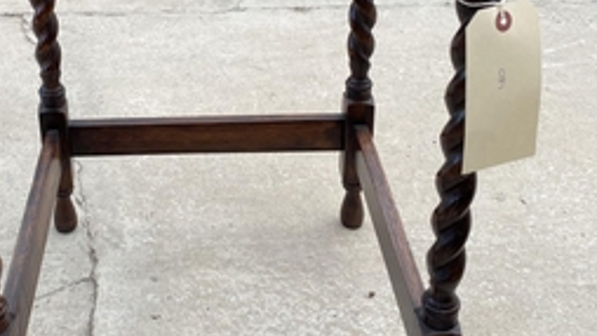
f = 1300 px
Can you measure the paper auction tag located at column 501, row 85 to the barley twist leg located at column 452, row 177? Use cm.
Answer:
9.3 cm.
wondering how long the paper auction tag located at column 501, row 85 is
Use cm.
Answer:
12.2 cm.
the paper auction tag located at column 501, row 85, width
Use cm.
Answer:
5.5 cm.
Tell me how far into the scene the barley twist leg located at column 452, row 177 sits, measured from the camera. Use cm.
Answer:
101.1 cm.
